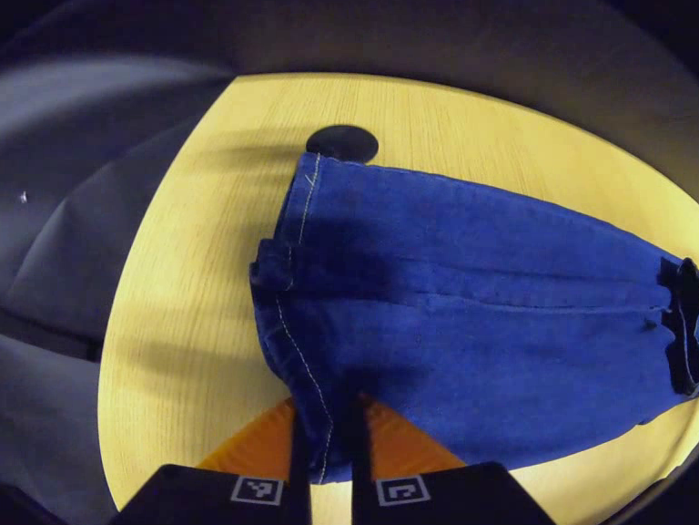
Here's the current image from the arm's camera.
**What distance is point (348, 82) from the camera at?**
Maybe 23.0 cm.

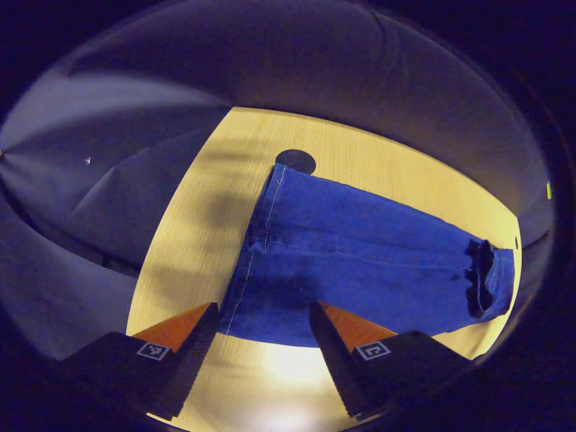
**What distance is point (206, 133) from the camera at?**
Maybe 29.1 cm.

